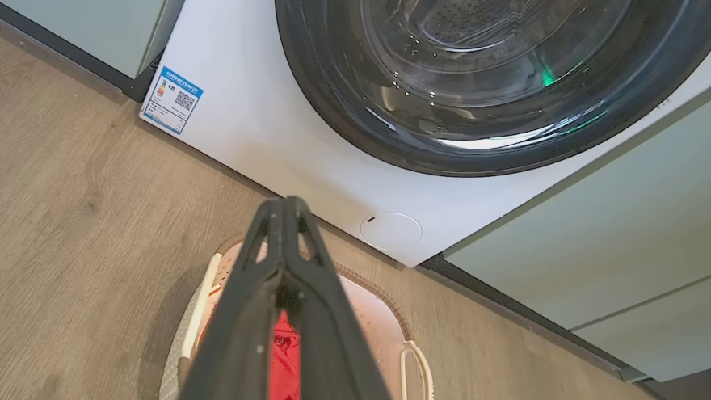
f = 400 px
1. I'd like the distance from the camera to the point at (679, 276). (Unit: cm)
86.3 cm or so.
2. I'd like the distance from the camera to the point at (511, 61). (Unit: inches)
Looks like 21.0 in.
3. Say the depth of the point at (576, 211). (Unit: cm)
Close to 73.2 cm.
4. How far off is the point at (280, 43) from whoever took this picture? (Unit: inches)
About 18.8 in.
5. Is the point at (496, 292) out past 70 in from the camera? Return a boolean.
false
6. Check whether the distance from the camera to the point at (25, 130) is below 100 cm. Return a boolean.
true
